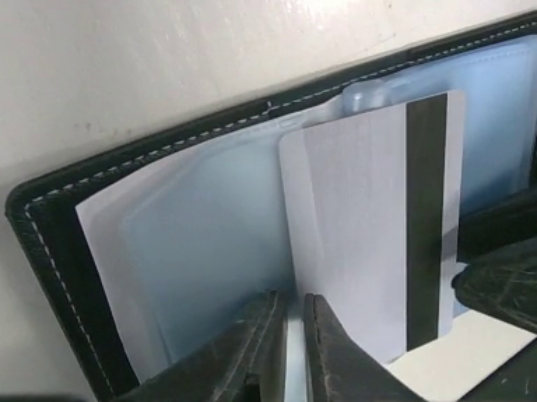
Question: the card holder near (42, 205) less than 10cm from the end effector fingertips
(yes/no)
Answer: Yes.

